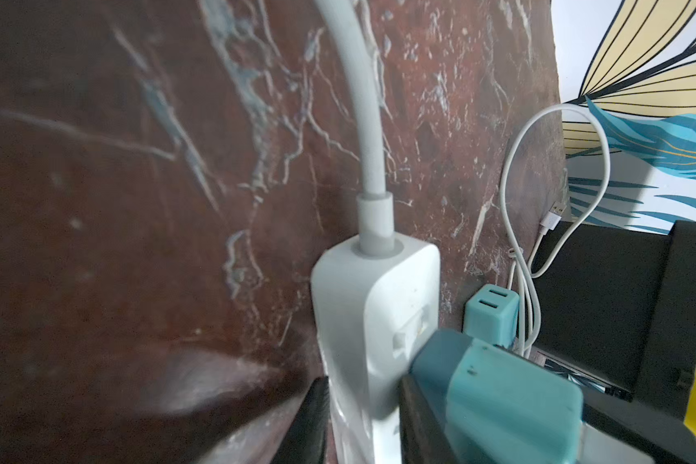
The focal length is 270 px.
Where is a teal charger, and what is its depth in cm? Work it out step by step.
Pixel: (491, 307)
Opposite edges: (465, 308), (516, 320)
Span in pixels = √((516 - 465)² + (320 - 308)²) = 52 px
Physical span ≈ 3.7 cm
Depth = focal length · physical span / span in pixels = 270 · 3.7 / 52 = 19.2 cm
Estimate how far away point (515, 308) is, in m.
0.193
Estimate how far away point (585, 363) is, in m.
0.265
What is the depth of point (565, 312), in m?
0.290
